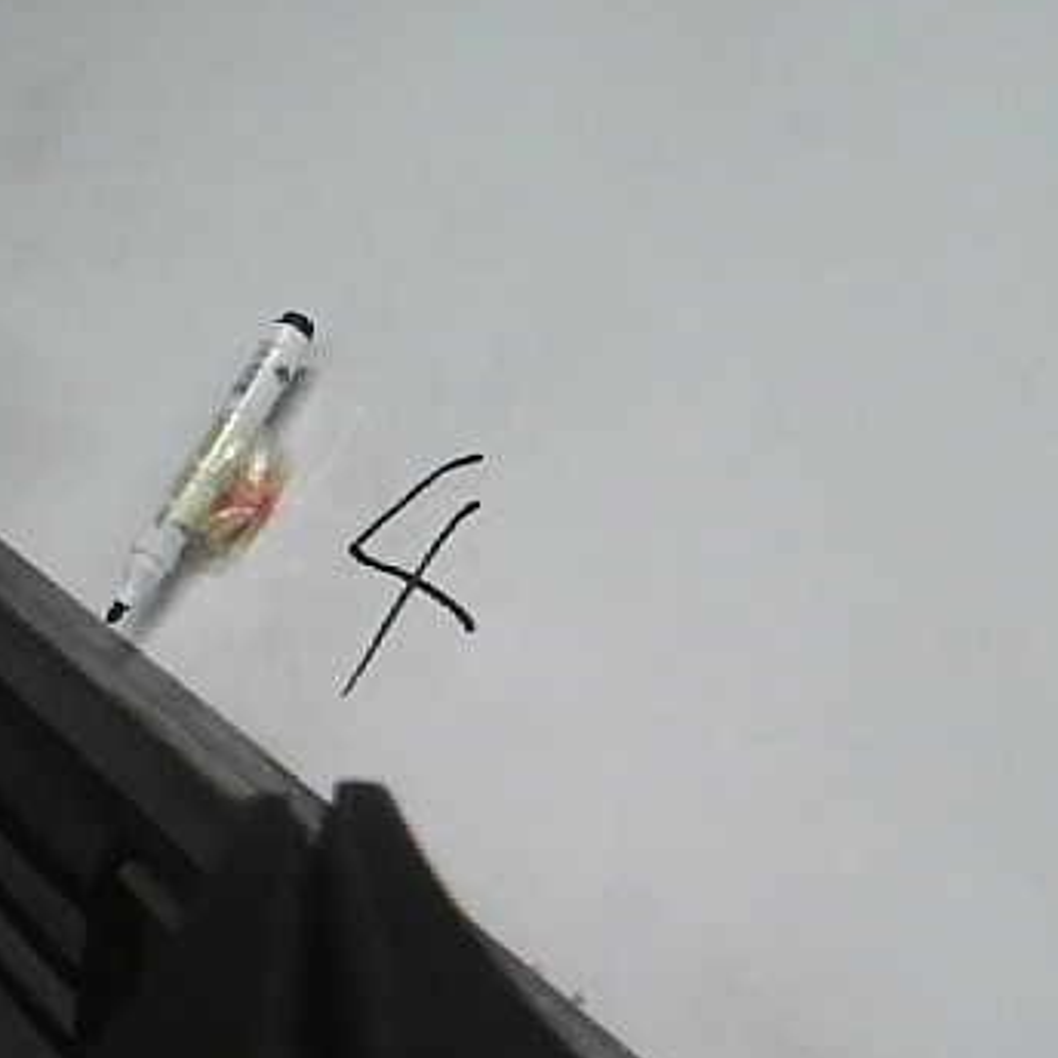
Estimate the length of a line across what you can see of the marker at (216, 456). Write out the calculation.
Real size: about 12.7 cm
Endpoints: (114, 622), (304, 316)
Apparent size = sqrt((304 - 114)^2 + (622 - 316)^2) = 360 px
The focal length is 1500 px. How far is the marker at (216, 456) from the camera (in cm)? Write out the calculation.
Distance = focal length * real size / apparent size = 1500 * 12.7 / 360 = 52.9 cm
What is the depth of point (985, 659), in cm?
36.5
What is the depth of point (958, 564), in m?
0.38
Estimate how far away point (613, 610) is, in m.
0.42
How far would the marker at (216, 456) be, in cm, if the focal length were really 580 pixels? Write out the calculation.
Distance = focal length * real size / apparent size = 580 * 12.7 / 360 = 20.5 cm
